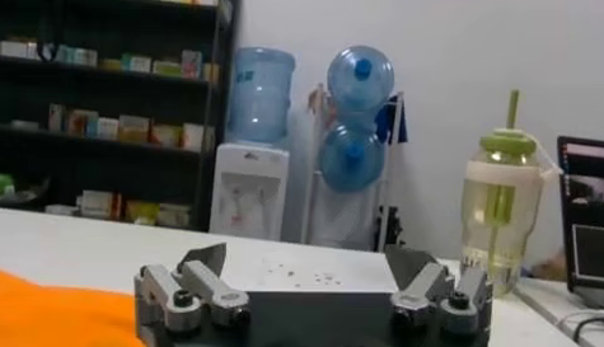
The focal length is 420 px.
(1) Tell me by how much the spot at (436, 172) is farther from the camera than the spot at (571, 263). (Unit: meters)
Solution: 1.42 meters.
(2) Tell me by how much the spot at (435, 42) is farther from the camera than the spot at (43, 258). (Unit: meters)
Solution: 1.45 meters.
(3) Tell me by how much the spot at (125, 201) is farther from the camera than the spot at (382, 76). (Unit: meters)
Solution: 0.41 meters.
(4) Need depth of the spot at (509, 173) from the camera. (Unit: meters)
Solution: 0.59 meters.
